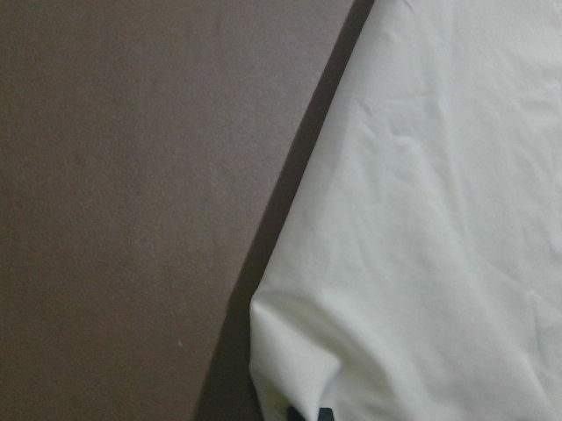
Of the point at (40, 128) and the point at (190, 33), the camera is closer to the point at (40, 128).
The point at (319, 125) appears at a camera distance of 191 mm.
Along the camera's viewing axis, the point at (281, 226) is 176 mm out.
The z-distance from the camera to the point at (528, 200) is 275 mm.
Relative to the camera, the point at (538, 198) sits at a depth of 283 mm.
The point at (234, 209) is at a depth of 165 mm.
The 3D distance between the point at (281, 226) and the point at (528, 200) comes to 194 mm.
